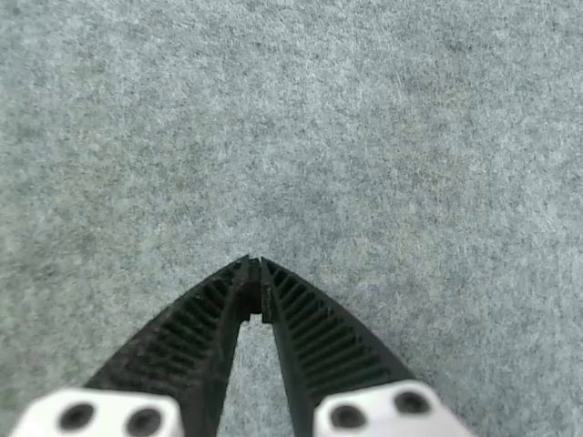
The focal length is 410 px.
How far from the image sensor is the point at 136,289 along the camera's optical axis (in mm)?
157

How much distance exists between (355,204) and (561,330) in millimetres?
108

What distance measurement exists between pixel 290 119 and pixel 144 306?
94 mm

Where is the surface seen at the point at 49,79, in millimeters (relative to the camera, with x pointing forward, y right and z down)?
(161, -92, -52)

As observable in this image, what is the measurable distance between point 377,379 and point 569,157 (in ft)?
0.555

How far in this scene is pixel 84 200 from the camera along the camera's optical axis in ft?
0.517

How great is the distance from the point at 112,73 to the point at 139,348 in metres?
0.119

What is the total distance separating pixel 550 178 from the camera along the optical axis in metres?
0.191

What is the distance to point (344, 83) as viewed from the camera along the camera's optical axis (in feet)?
0.591

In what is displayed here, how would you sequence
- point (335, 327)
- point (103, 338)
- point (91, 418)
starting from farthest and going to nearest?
1. point (103, 338)
2. point (335, 327)
3. point (91, 418)

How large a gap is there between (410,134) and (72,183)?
140 millimetres

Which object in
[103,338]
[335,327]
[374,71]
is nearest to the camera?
[335,327]

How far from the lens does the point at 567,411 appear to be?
180mm

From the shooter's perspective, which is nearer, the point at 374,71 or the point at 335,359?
the point at 335,359

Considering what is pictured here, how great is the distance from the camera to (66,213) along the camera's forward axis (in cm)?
15.6

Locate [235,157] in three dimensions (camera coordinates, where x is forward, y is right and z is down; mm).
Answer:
(169, -21, -22)

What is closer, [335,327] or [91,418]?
[91,418]

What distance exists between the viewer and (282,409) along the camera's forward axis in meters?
0.161

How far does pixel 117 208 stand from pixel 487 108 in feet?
0.545

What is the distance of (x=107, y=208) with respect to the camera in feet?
0.520

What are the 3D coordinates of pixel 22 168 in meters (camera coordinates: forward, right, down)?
(0.156, -0.099, -0.016)

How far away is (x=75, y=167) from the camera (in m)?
0.159

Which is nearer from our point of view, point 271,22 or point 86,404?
point 86,404
